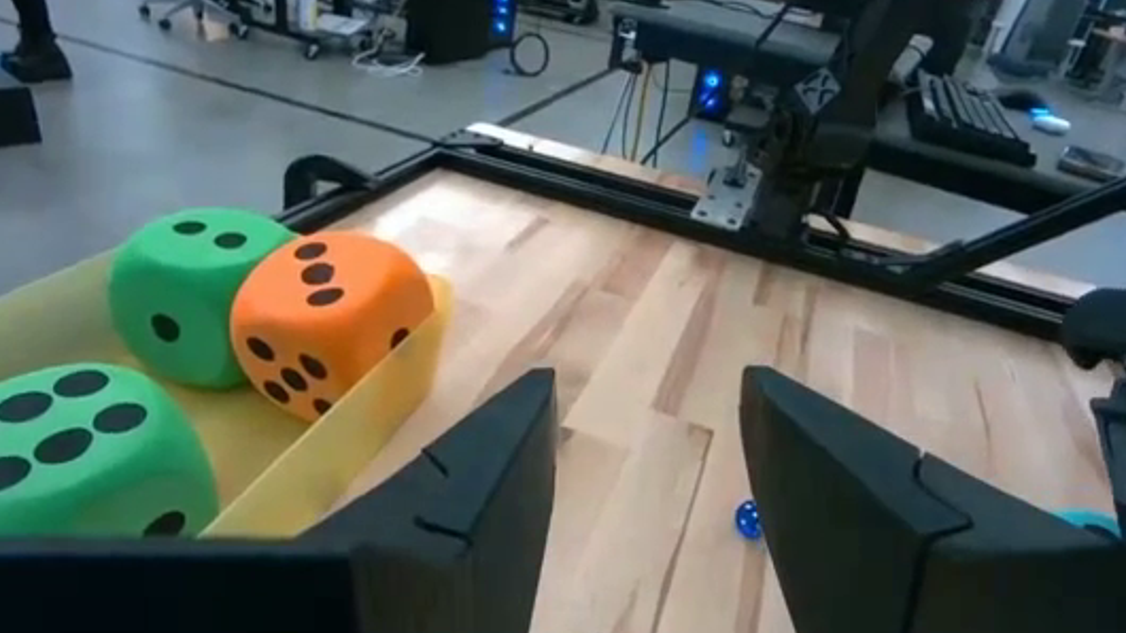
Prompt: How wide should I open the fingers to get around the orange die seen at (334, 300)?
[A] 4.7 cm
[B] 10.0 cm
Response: B

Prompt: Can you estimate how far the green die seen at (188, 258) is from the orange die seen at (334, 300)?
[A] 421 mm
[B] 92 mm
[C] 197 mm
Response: B

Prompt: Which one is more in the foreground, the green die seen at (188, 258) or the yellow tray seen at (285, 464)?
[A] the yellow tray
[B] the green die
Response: A

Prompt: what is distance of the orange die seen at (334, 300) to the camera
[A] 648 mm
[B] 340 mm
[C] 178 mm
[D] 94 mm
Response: B

